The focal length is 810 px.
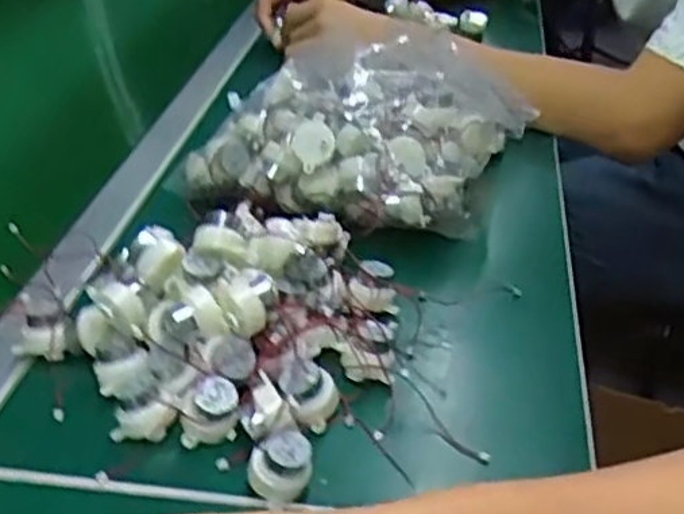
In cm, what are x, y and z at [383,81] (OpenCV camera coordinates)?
(3.2, -13.5, 62.2)

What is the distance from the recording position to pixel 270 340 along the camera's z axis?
19.07 inches

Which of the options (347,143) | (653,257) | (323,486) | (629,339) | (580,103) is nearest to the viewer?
(323,486)

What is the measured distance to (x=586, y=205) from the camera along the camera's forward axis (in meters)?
0.960

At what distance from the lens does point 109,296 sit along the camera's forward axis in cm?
48.2

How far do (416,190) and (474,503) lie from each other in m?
0.288

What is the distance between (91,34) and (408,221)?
1144 mm

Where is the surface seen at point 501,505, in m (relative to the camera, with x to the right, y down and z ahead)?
(0.066, 0.103, 0.337)

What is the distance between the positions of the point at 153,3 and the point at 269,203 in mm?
850

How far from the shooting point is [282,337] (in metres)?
0.486

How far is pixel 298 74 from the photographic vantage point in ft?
2.274

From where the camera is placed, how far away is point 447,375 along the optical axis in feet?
1.662

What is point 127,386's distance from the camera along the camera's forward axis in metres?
0.460

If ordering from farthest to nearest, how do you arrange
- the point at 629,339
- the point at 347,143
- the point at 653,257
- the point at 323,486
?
the point at 629,339 > the point at 653,257 > the point at 347,143 > the point at 323,486

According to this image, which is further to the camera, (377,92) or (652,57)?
(652,57)

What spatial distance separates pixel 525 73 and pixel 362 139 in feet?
0.827

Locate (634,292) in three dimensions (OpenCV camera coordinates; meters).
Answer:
(0.381, 0.046, 1.045)

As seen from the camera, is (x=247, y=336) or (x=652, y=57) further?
(x=652, y=57)

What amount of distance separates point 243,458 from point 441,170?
26.9cm

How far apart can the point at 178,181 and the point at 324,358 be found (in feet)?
0.764

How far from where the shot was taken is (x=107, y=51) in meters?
1.574

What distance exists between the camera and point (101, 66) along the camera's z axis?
1.611 metres

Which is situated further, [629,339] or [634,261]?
[629,339]
